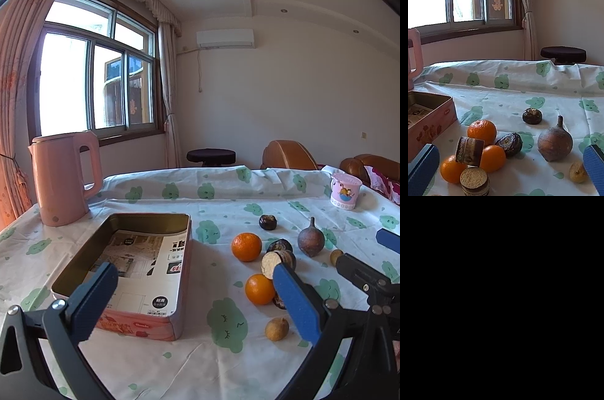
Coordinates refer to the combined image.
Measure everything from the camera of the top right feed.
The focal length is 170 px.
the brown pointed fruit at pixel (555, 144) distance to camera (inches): 8
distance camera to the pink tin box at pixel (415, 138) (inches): 9
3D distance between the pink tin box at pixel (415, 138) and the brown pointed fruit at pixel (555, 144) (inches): 8
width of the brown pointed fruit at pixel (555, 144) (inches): 2
